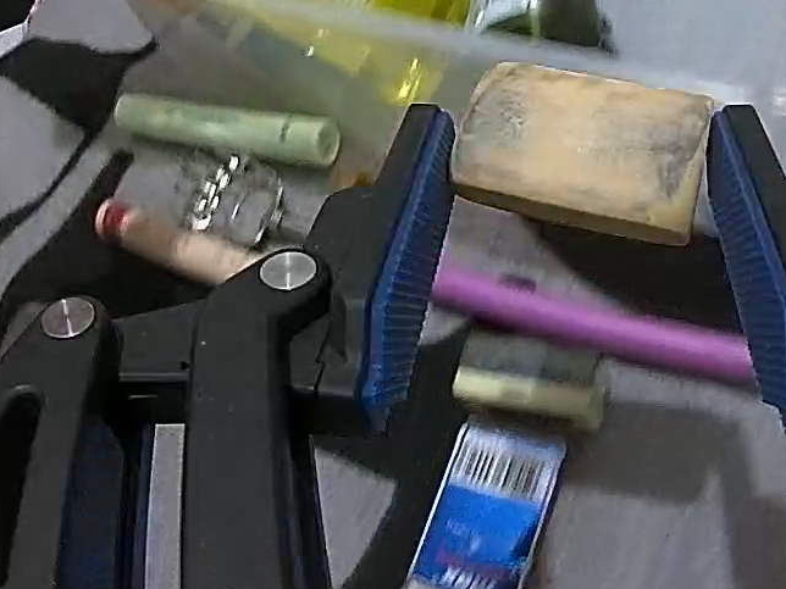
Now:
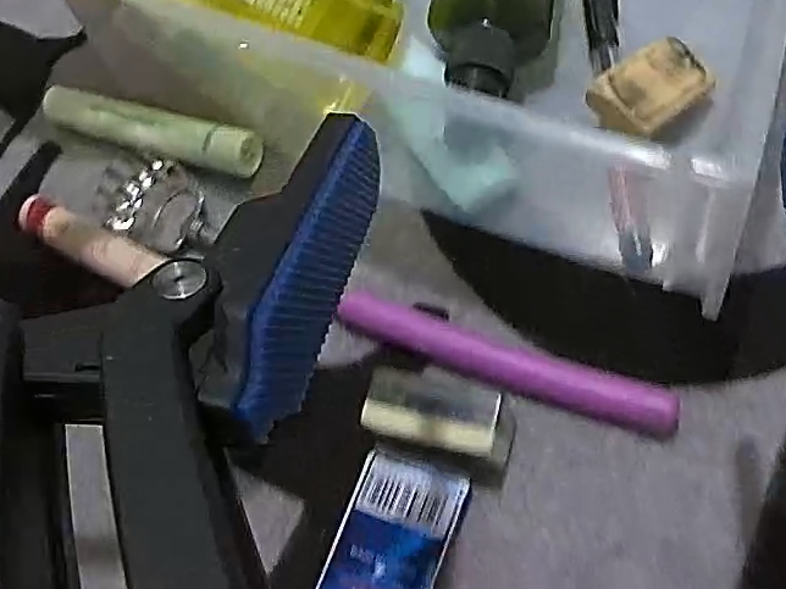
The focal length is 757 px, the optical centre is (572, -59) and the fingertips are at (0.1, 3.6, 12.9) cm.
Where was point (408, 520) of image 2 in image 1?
[504, 490]
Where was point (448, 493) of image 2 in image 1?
[544, 459]
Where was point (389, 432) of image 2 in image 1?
[482, 401]
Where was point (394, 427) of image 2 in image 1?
[487, 396]
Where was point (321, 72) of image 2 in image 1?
[396, 52]
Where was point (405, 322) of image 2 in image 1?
[495, 294]
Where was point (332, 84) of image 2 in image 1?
[404, 71]
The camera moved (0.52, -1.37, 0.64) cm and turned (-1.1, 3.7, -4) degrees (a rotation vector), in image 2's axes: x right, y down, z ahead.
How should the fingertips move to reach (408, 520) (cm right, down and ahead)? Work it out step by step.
In image 1: (504, 490)
Lens distortion: too large to triangulate
Depth ~ 14.3 cm
Right of the camera ~ -4.1 cm
Down from the camera ~ 14.3 cm
From the fingertips = (right, down, depth) - fingertips = (-4.1, 14.3, 14.3) - (0.1, 3.6, 12.9) = (-4.2, 10.7, 1.4) cm
Would closing now pinch that exact spot? no
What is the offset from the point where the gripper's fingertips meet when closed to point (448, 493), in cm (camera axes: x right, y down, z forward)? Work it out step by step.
In image 1: (544, 459)
Lens distortion: too large to triangulate
Depth ~ 15.1 cm
Right of the camera ~ -3.1 cm
Down from the camera ~ 13.9 cm
From the fingertips = (right, down, depth) - fingertips = (-3.1, 13.9, 15.1) - (0.1, 3.6, 12.9) = (-3.2, 10.3, 2.2) cm
Would closing now pinch that exact spot? no
